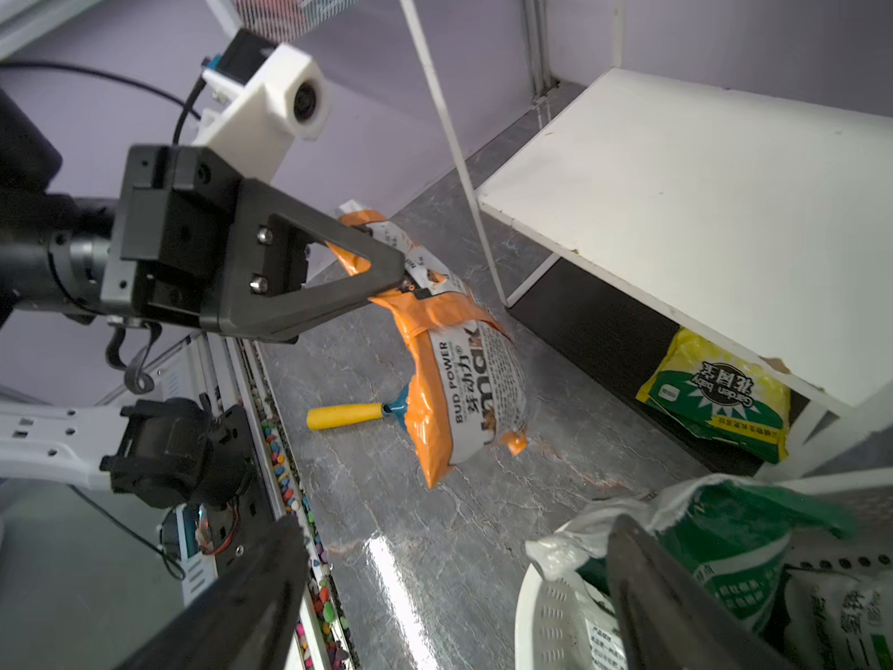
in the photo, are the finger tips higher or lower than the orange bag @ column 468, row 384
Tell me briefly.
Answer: The finger tips are lower in the photo.
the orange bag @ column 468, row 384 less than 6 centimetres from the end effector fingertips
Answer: No
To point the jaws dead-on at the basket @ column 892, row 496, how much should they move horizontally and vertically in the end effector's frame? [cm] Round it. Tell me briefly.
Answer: It's 27 centimetres right and 10 centimetres down.
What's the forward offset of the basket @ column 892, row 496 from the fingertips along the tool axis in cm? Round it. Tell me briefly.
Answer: It's 10 centimetres.
